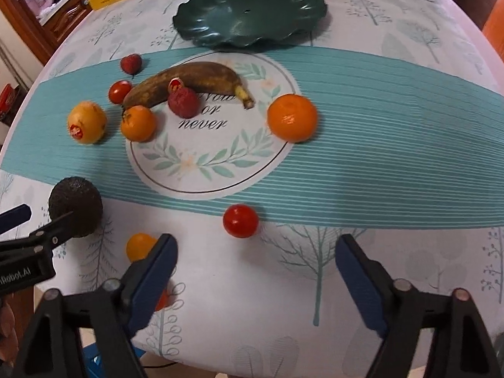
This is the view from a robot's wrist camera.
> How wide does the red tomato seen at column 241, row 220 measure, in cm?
2.9
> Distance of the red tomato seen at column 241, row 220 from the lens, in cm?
17.7
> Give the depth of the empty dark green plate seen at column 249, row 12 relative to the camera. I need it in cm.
31.3
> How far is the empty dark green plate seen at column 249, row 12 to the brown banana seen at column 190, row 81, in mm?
186
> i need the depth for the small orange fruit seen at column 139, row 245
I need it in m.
0.171
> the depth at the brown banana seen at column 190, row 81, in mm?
235
